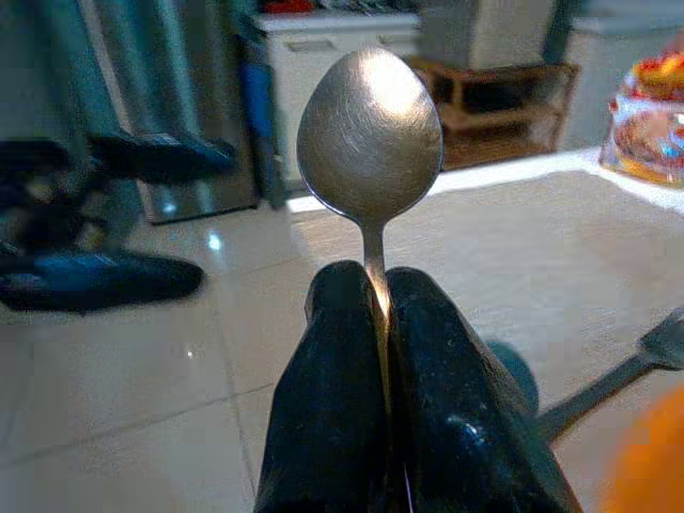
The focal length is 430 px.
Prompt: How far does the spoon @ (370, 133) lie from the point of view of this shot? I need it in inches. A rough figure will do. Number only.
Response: 4

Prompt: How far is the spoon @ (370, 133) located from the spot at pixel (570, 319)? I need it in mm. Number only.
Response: 226

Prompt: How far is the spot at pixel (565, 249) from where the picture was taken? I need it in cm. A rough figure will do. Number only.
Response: 35

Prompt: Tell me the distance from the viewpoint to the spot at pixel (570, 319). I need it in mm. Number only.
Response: 276

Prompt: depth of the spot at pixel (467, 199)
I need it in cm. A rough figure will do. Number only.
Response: 43

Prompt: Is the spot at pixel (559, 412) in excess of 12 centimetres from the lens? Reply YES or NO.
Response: YES

